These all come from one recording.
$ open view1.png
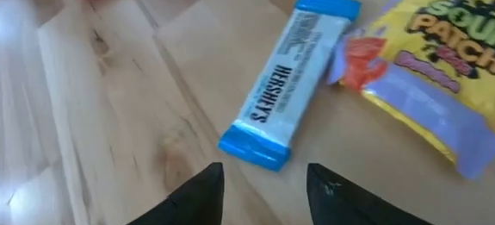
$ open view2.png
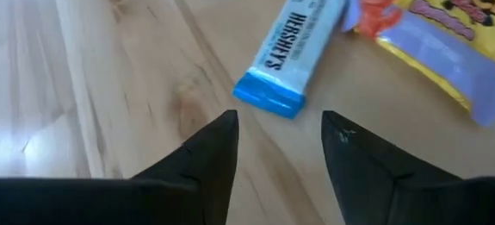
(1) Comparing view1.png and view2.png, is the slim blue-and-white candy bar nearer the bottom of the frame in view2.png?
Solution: no
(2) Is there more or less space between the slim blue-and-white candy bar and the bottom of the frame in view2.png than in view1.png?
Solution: more
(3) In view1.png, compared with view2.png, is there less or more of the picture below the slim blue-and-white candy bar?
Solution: less
